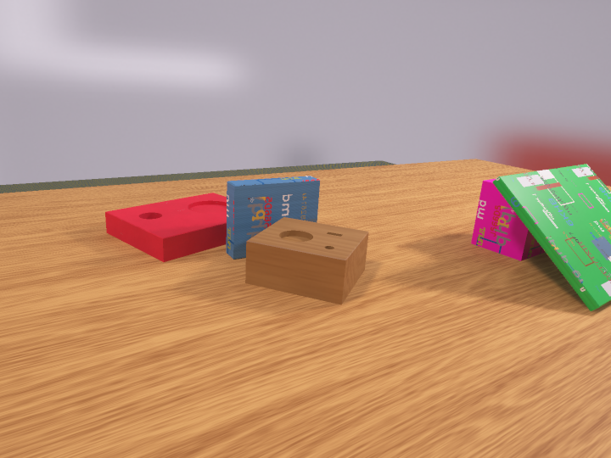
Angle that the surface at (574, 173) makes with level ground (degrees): 39
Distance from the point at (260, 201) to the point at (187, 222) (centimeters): 6.3
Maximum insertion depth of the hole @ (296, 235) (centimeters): 0.4
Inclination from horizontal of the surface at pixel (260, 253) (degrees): 90
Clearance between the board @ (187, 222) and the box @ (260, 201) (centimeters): 1.5
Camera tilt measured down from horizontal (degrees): 18
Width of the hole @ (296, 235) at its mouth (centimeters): 2.2
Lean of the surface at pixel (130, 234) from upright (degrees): 0
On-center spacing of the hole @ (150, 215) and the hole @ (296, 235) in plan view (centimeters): 12.8
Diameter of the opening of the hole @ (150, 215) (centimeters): 1.8
